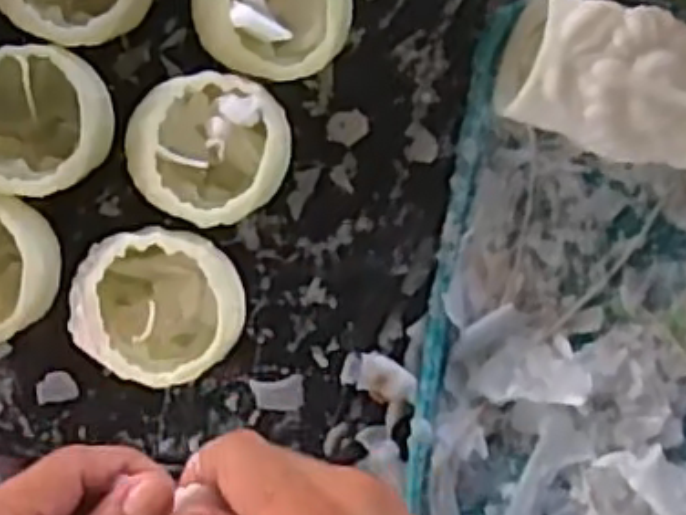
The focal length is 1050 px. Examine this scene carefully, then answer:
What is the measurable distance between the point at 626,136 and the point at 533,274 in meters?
0.09

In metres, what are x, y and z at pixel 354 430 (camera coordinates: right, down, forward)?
(0.004, 0.088, 0.568)

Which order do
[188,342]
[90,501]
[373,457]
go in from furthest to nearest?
1. [373,457]
2. [188,342]
3. [90,501]

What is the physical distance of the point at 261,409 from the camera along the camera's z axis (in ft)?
1.83

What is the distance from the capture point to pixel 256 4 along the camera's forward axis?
0.49 meters

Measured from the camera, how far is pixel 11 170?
18.19 inches

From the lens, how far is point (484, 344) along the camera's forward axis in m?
0.57

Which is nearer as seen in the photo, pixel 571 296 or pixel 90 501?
pixel 90 501

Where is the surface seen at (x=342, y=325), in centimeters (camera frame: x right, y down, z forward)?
(-0.2, 3.5, 56.4)

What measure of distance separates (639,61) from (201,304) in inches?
9.69

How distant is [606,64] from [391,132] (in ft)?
0.38

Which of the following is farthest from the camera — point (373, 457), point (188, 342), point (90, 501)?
point (373, 457)

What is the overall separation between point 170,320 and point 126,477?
4.62 inches

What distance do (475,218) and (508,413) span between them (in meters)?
0.10

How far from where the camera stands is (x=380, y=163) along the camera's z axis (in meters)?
0.57

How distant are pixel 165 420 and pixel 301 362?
7.7 cm

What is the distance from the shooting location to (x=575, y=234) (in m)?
0.59

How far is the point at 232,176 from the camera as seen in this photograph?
52.3 cm

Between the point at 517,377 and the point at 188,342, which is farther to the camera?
the point at 517,377

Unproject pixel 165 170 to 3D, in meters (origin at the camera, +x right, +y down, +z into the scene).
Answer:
(-0.084, -0.041, 0.489)

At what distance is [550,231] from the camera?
1.917 feet

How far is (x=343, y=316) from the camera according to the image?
56.4 centimetres
